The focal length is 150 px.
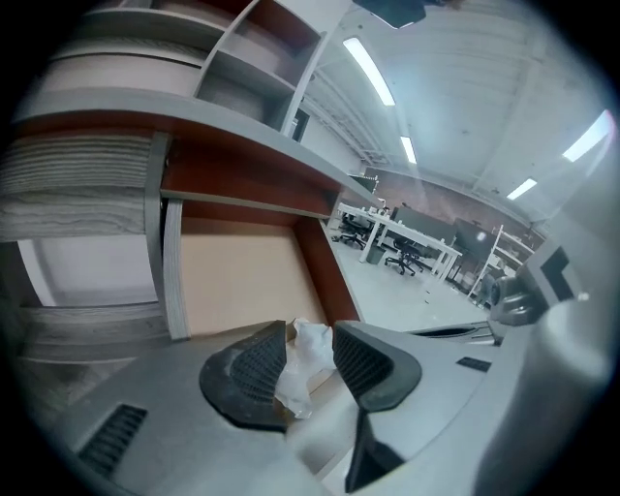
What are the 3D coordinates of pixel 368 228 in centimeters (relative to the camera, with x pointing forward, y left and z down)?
(308.8, -134.0, -43.6)

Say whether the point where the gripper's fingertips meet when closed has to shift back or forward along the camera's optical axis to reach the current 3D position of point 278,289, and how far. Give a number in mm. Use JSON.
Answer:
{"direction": "forward", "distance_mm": 80}

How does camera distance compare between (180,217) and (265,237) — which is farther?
(265,237)

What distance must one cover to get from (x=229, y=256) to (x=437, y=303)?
266.8 centimetres

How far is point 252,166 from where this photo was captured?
12.5 centimetres

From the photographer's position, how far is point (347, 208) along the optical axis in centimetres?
246.3

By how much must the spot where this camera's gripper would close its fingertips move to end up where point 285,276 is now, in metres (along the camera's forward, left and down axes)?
(0.098, 0.041, -0.011)

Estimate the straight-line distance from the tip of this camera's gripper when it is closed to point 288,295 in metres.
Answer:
0.094

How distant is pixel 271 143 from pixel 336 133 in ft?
15.812

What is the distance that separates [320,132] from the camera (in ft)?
10.891

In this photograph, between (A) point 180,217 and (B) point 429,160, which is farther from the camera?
(B) point 429,160

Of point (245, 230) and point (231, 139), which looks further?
point (245, 230)

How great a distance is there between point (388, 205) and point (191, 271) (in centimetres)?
552.5

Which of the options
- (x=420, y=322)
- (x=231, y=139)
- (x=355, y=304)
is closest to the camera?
(x=231, y=139)

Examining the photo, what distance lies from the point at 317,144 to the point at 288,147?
171.05 inches

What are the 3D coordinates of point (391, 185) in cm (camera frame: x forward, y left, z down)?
(439.7, -287.4, -214.5)

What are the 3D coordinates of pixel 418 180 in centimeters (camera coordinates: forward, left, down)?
(376.3, -353.7, -214.8)

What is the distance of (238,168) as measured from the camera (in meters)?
0.118

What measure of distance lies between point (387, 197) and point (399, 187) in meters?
0.515

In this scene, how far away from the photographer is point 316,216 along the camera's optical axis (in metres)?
0.216

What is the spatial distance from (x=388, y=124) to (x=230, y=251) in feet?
13.305

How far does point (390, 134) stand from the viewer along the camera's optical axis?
2754 millimetres

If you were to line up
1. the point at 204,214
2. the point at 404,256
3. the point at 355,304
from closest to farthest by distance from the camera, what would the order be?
the point at 204,214 < the point at 355,304 < the point at 404,256

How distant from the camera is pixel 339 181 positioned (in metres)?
0.140

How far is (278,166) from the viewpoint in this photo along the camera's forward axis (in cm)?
13.2

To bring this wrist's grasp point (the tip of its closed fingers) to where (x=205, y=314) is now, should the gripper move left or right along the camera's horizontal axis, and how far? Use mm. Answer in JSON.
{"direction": "left", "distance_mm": 109}

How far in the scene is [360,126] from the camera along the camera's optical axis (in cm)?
280.1
